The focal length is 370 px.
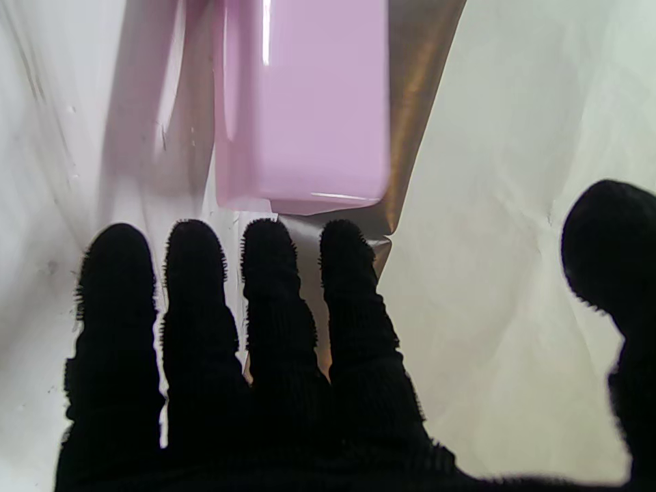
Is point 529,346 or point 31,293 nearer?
point 31,293

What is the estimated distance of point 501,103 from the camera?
525 millimetres

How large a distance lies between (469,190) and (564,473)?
0.421m

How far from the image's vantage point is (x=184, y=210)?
27.4 centimetres

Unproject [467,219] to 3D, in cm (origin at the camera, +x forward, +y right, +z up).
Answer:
(54.3, 19.2, 3.7)

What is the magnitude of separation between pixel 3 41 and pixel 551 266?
590mm

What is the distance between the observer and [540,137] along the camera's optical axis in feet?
1.709

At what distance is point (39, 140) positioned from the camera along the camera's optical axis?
0.141 meters

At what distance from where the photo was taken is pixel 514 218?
533 mm

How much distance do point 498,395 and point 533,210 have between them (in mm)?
264

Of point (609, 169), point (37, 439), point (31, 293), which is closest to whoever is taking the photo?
point (31, 293)

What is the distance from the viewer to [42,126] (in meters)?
0.140

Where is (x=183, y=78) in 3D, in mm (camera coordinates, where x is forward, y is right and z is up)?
(231, -93, 108)

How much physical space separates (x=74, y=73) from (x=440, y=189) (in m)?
0.477

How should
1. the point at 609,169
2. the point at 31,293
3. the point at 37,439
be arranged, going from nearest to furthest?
the point at 31,293 → the point at 37,439 → the point at 609,169

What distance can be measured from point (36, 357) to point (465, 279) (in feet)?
1.666

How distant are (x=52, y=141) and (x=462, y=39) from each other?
1.762 feet

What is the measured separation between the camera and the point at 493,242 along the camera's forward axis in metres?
0.540

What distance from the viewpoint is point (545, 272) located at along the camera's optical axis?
53.2 centimetres

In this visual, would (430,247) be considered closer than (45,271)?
No

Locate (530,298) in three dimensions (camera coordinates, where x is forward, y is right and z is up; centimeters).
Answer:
(53.8, 27.4, -7.2)

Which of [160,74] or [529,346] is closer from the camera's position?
[160,74]

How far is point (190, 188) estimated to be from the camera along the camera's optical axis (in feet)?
0.904
